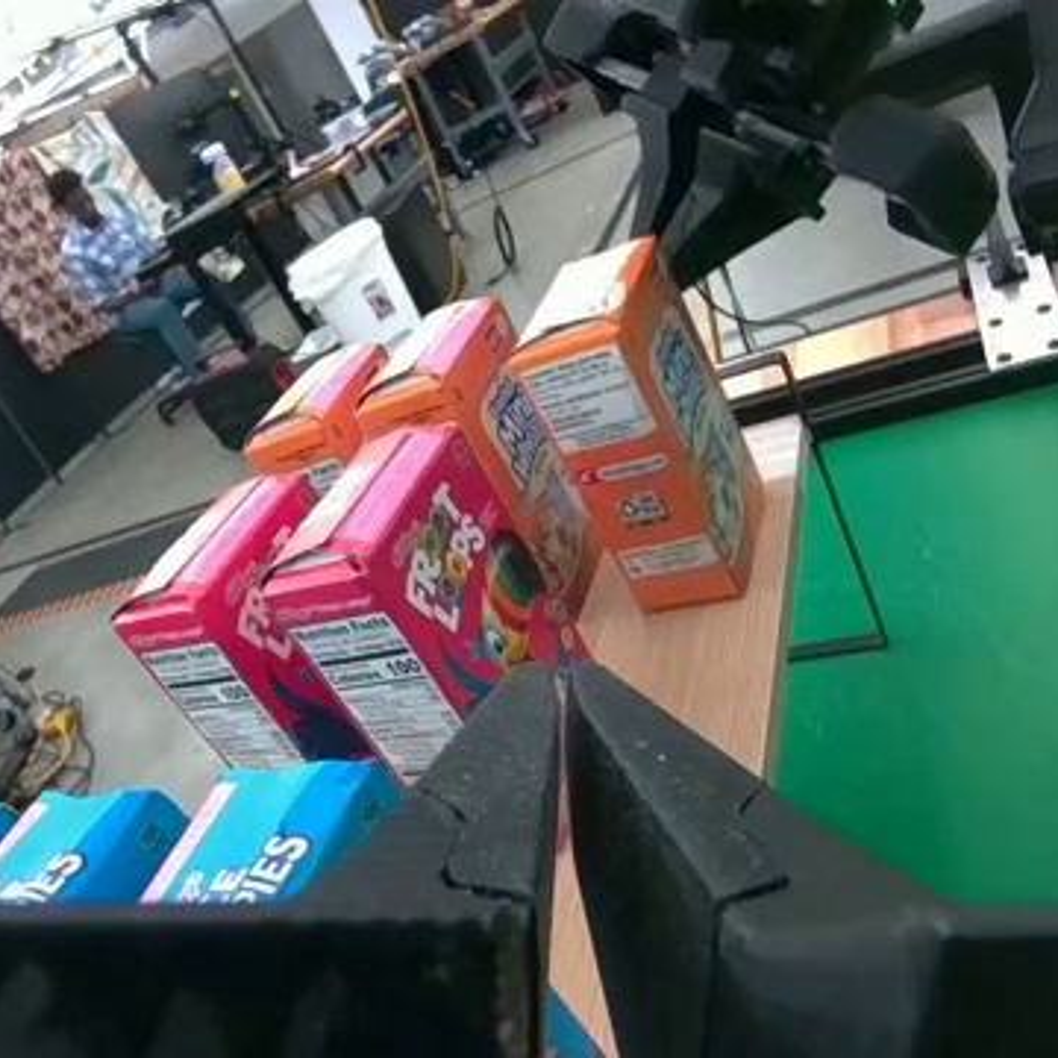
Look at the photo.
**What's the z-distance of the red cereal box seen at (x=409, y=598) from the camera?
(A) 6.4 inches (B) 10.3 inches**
(B)

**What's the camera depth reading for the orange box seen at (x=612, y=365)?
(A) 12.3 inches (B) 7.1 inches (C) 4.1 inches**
(A)

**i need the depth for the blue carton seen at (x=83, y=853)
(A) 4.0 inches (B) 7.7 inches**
(B)

